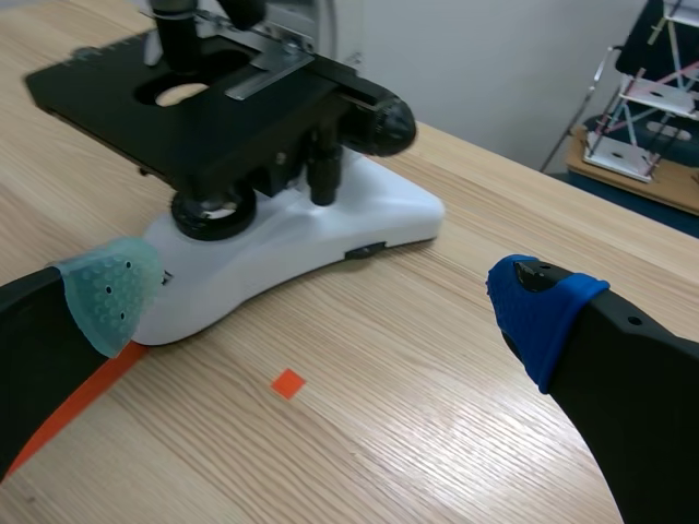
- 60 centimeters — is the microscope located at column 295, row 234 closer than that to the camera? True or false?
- True.
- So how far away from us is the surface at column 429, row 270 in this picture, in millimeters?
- About 413 millimeters.
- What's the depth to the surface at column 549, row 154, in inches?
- About 56.0 inches.
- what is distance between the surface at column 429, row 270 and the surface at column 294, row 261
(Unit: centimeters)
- About 13.4 centimeters.
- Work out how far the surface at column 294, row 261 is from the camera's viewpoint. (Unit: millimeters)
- About 360 millimeters.
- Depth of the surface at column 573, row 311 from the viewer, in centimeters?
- About 8.8 centimeters.
